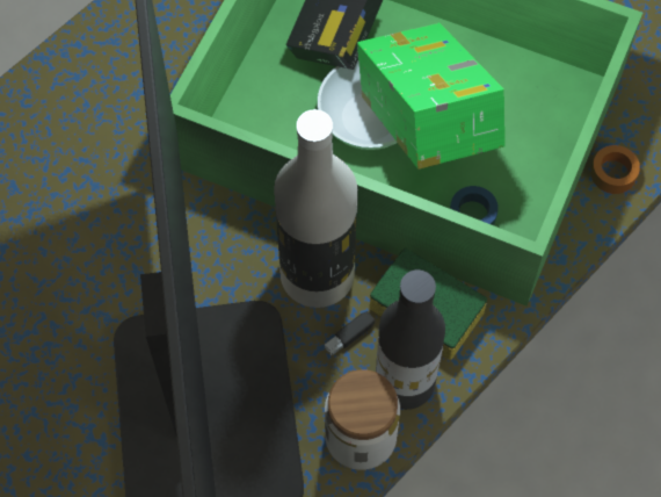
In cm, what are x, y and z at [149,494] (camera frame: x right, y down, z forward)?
(-17.3, 23.3, 136.6)

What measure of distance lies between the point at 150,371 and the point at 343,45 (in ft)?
1.300

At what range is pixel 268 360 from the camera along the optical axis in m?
1.424

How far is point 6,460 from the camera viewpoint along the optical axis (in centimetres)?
139.0

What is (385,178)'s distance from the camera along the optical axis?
59.82 inches

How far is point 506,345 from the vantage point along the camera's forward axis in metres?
1.442

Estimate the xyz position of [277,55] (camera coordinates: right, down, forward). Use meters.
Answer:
(-0.058, -0.214, 1.586)

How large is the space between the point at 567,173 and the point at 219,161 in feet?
1.157

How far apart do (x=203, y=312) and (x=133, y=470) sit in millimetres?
174

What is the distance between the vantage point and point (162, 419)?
1.397 meters

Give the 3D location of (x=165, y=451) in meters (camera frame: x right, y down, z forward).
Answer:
(-0.159, 0.195, 1.384)

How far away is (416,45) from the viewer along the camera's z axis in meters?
1.460

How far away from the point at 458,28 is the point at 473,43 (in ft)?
0.084

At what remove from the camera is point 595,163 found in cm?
150.9

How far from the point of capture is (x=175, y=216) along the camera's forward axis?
1157mm

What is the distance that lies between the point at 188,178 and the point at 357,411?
0.358m

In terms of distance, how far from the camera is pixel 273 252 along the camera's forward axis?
1485mm

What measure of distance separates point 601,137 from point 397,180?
227mm
